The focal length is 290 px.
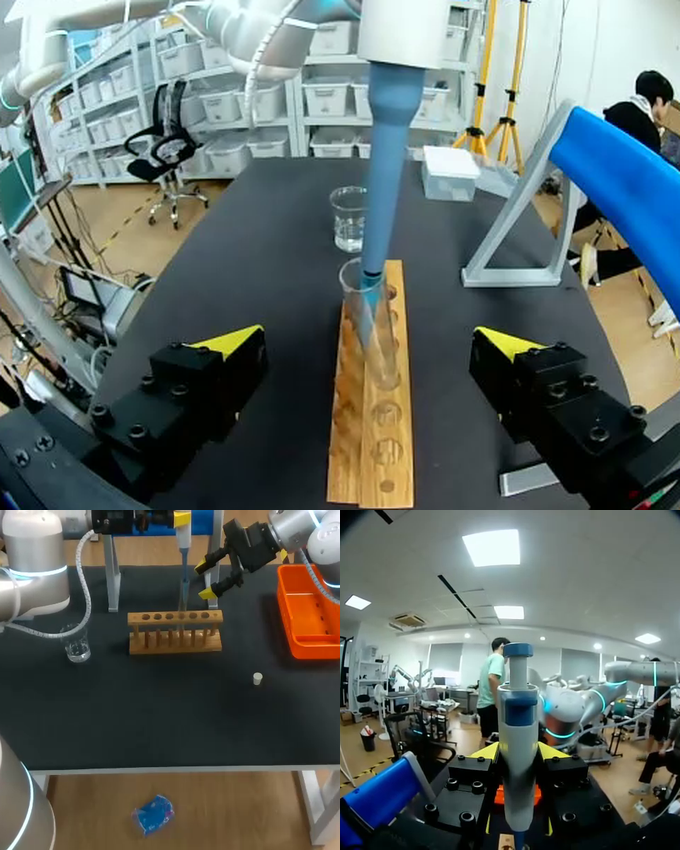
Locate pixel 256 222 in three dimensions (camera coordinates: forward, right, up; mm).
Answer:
(520, -154, 59)

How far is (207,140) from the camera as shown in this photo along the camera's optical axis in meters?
2.154

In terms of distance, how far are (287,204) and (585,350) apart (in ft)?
1.859

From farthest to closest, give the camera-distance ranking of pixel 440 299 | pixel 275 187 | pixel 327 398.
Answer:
pixel 275 187, pixel 440 299, pixel 327 398

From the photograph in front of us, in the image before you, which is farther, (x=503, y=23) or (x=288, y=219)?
(x=503, y=23)

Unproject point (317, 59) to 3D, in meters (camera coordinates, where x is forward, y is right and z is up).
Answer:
(1.480, -0.168, 1.178)

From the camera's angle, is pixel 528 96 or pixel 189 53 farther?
pixel 528 96

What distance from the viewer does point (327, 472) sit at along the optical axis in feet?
0.719

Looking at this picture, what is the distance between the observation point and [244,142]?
201.6 cm

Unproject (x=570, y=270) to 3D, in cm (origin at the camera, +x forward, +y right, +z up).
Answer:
(37.3, 38.1, -3.5)

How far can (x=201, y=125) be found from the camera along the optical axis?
1.880m

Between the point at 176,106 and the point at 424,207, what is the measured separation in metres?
1.789

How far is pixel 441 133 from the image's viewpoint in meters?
1.920

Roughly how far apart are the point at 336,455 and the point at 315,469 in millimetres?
29

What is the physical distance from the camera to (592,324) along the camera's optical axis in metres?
0.291

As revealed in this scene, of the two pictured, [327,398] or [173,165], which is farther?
[173,165]

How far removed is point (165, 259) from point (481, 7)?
2.441 meters

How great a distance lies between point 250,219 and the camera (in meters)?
0.529

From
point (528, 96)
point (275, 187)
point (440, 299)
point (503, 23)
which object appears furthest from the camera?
point (528, 96)

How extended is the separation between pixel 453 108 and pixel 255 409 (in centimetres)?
226.4

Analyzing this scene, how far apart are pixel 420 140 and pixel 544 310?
1929 millimetres

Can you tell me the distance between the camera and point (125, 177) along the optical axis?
92.50 inches

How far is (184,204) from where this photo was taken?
2.059 m
